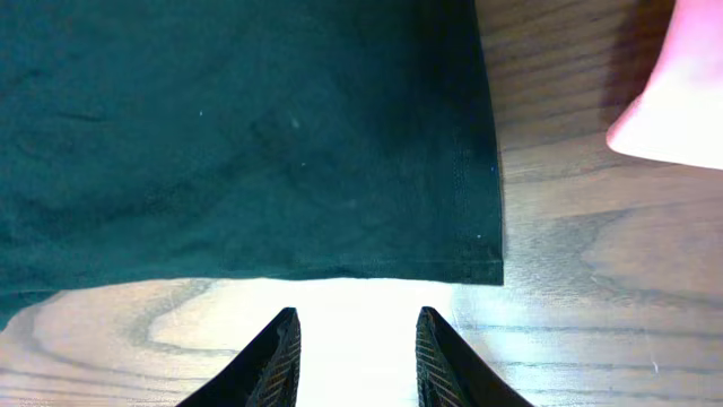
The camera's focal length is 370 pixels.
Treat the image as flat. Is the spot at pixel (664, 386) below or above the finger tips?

below

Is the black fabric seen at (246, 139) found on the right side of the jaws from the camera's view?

no

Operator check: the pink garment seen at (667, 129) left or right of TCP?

right

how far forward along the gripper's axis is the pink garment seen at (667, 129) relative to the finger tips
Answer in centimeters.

about 4 cm

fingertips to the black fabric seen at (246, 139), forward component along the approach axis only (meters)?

about 0.08 m

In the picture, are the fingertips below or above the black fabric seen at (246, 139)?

below

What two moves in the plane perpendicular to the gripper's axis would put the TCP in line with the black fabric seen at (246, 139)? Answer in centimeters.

5 cm left / 3 cm up

